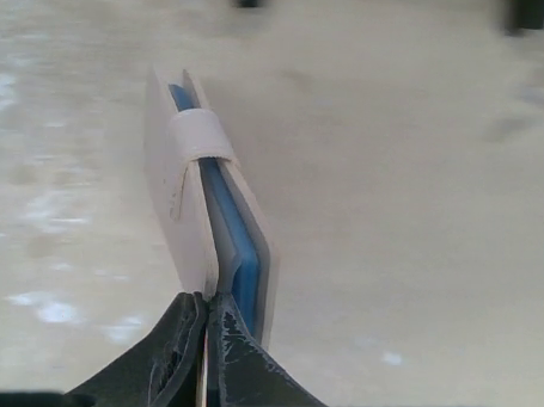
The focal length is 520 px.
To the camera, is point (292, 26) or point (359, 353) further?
point (359, 353)

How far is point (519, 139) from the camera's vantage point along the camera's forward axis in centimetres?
30.9

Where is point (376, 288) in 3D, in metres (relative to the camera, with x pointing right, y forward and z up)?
(0.059, 0.299, -0.049)

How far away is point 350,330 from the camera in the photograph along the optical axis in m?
0.298

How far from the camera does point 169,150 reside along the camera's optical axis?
0.170m

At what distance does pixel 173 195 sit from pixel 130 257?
113 millimetres

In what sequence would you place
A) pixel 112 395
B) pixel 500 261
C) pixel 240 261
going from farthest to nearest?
pixel 500 261 > pixel 240 261 > pixel 112 395

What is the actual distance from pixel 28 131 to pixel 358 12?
0.181 m

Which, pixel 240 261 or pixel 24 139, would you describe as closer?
pixel 240 261

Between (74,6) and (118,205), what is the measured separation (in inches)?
3.93

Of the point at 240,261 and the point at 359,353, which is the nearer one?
the point at 240,261

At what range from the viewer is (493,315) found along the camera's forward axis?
0.319 meters

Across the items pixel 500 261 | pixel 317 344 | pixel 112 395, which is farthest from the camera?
pixel 500 261

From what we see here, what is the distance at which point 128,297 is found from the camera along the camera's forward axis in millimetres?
267

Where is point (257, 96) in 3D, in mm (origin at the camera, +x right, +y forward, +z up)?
(-8, 271, 56)

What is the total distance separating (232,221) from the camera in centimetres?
14.8

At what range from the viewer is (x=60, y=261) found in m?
0.256

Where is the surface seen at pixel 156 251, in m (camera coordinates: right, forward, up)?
(-0.062, 0.267, -0.025)

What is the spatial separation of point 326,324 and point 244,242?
0.545ft

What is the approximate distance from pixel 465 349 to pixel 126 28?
26.7 centimetres

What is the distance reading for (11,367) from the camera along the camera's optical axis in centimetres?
25.6

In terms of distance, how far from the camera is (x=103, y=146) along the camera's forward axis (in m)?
0.255

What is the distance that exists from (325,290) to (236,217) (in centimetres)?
15.4
